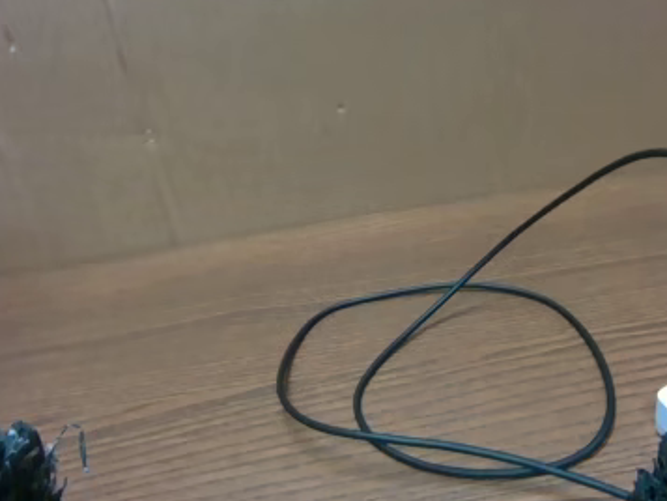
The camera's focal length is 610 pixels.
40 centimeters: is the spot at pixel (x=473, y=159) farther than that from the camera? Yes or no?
Yes

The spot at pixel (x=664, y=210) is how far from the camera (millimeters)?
516

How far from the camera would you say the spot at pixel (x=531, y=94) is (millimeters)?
577

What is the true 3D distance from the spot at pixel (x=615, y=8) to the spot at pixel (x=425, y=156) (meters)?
0.222

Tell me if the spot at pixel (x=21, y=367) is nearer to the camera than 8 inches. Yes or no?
No

